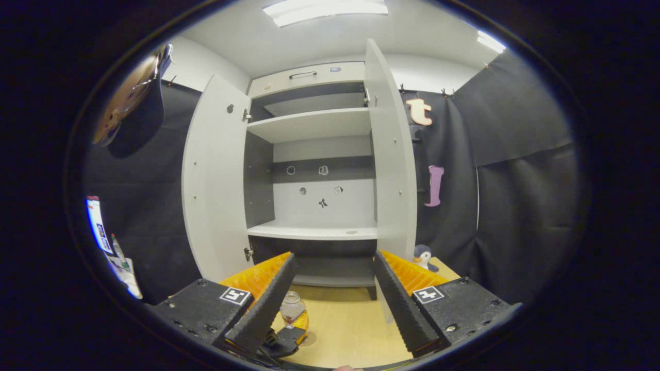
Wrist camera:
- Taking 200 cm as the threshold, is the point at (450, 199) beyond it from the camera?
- no
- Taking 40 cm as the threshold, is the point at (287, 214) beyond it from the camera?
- yes
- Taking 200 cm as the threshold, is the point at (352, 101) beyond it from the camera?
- no
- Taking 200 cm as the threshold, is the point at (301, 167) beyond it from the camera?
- no
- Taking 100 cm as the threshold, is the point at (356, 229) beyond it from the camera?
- no
